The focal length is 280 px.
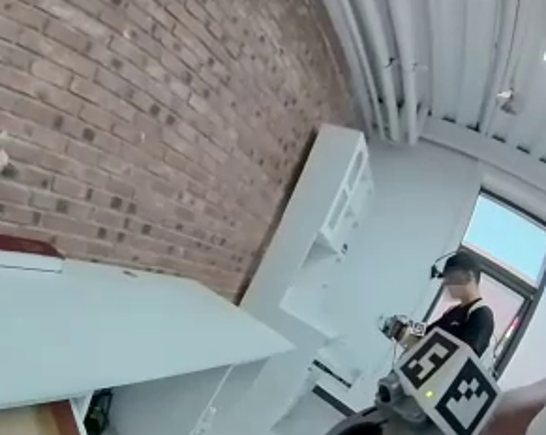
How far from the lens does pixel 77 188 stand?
809mm

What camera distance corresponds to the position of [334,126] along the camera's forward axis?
6.737 ft

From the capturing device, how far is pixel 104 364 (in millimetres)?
373

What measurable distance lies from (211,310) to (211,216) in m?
0.56

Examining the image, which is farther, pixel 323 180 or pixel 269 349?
pixel 323 180

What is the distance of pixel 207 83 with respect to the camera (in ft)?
3.95

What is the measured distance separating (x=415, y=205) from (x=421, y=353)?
300.3cm

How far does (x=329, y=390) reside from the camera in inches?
103.73

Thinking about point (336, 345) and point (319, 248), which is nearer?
point (336, 345)

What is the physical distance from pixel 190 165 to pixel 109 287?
0.68 meters

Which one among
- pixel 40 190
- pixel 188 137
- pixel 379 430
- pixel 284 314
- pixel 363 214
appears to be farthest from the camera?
pixel 363 214

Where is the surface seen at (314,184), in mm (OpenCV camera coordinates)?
(264, -211, 1987)

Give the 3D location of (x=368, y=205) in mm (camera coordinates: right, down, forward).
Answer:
(947, -140, 3056)

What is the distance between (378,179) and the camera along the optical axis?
319.1 cm

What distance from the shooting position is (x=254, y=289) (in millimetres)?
1920

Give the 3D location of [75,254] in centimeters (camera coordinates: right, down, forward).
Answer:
(-67.9, 9.3, 84.1)

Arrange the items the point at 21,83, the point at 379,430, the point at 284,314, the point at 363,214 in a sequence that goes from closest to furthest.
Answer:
the point at 379,430, the point at 21,83, the point at 284,314, the point at 363,214

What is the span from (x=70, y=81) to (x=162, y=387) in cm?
113.2

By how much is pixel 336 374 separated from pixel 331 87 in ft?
6.34

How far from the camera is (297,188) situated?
2.02 meters

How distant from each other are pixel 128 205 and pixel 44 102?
0.47 metres

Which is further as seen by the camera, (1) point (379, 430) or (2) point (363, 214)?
(2) point (363, 214)

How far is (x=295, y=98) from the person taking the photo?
183.5cm
